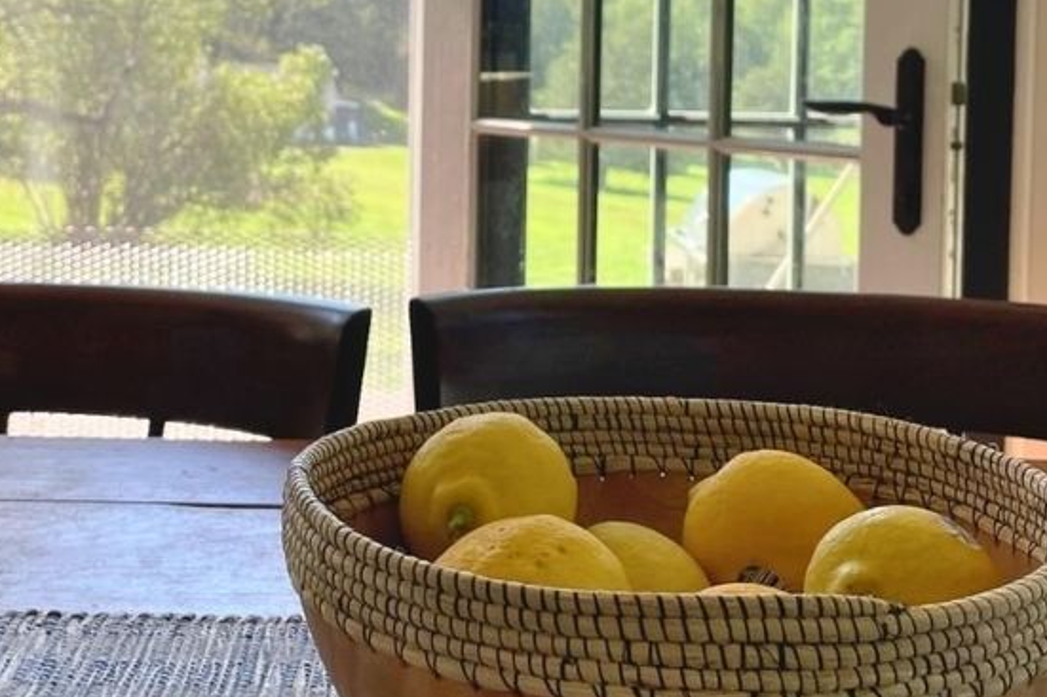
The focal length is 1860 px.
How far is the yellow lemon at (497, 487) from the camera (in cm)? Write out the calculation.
Endpoints: (398, 514), (571, 466)
Actual span ≈ 6.1 cm
Apparent span = √((571 - 398)² + (514 - 466)²) = 180 px
Depth = focal length · actual span / apparent span = 1860 · 6.1 / 180 = 63.0 cm
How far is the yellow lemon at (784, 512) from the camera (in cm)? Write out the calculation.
Endpoints: (685, 510), (863, 509)
Actual span ≈ 6.0 cm
Apparent span = √((863 - 685)² + (510 - 509)²) = 178 px
Depth = focal length · actual span / apparent span = 1860 · 6.0 / 178 = 62.7 cm
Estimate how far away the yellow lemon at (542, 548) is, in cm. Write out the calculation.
Endpoints: (434, 561), (628, 584)
Actual span ≈ 5.7 cm
Apparent span = √((628 - 434)² + (584 - 561)²) = 195 px
Depth = focal length · actual span / apparent span = 1860 · 5.7 / 195 = 54.4 cm
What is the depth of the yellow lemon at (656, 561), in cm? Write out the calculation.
Endpoints: (590, 526), (708, 585)
Actual span ≈ 4.2 cm
Apparent span = √((708 - 590)² + (585 - 526)²) = 132 px
Depth = focal length · actual span / apparent span = 1860 · 4.2 / 132 = 59.2 cm
